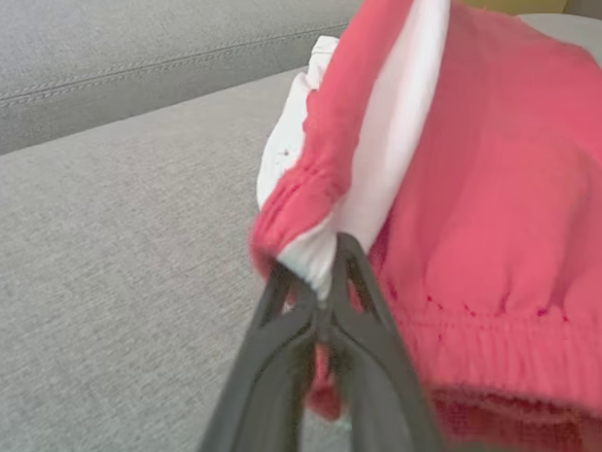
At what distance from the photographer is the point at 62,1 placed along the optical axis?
45.3cm

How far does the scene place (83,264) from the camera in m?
0.191

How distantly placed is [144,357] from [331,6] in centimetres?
48.5

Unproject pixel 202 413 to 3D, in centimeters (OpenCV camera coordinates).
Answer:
(-2.8, 5.4, 14.6)

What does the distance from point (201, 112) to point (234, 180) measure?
75 millimetres

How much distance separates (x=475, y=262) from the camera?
130mm

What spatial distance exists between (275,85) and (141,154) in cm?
11.1

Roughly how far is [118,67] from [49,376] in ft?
1.086

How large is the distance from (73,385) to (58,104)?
0.309 metres

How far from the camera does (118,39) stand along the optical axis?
17.07 inches

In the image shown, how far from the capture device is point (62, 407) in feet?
0.481

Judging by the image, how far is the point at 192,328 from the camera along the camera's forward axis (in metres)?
0.169

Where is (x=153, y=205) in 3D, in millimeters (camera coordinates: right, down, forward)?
(-63, -9, 219)

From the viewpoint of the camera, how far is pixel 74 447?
13.8cm

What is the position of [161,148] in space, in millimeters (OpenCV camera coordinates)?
(-71, -39, 257)

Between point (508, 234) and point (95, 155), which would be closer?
point (508, 234)

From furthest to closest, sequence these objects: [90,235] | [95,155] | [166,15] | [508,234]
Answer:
[166,15], [95,155], [90,235], [508,234]

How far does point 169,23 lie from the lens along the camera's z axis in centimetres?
45.9

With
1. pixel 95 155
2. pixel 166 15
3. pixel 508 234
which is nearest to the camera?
pixel 508 234

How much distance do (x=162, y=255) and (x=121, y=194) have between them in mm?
48

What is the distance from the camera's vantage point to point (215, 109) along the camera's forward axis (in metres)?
0.293

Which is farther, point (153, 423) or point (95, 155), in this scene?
point (95, 155)

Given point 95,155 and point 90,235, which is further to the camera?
point 95,155
